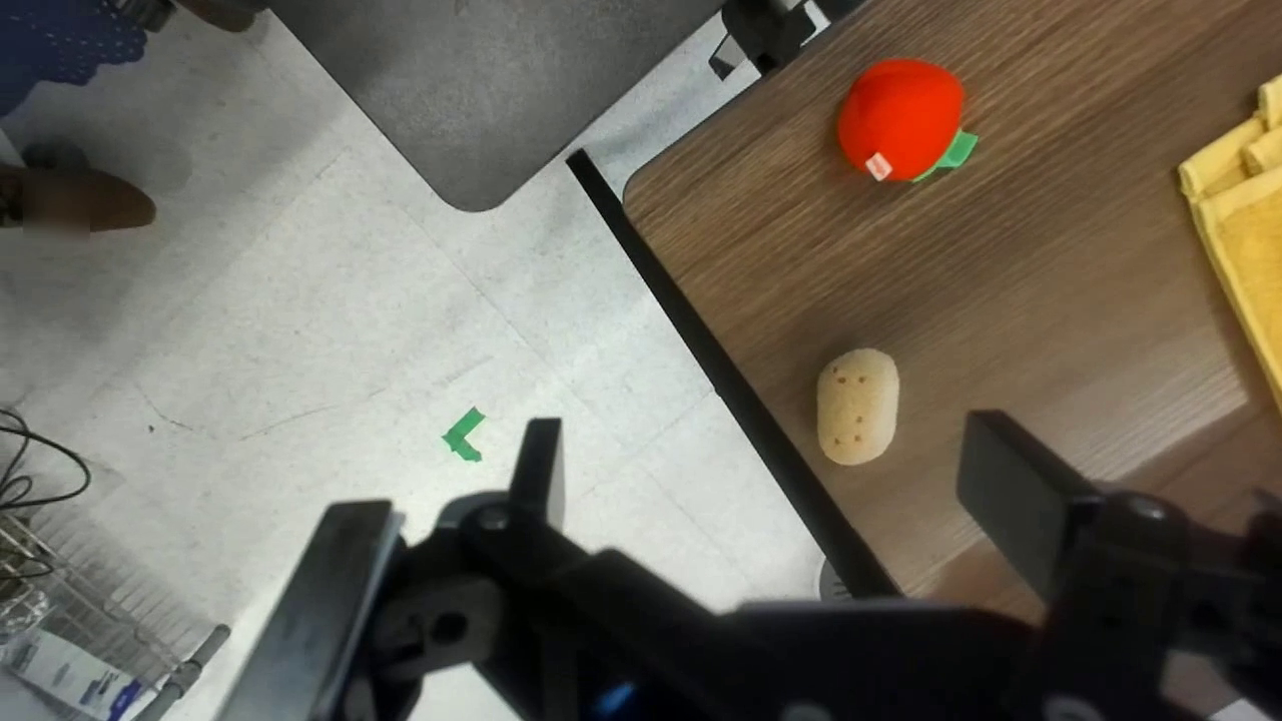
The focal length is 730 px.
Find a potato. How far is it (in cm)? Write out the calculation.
Position in the image: (858, 406)
Opposite edges: (858, 348), (858, 465)
Apparent size = 465 - 348 = 117 px
Real size ≈ 5.9 cm
Distance = focal length × real size / apparent size = 730 × 5.9 / 117 = 36.8 cm
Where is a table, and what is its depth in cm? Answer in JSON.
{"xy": [1062, 269], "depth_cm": 37.3}
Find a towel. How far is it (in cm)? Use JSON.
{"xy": [1253, 226], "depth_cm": 36.0}
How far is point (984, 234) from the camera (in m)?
0.368
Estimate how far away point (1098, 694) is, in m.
0.071
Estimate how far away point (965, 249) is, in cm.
36.9
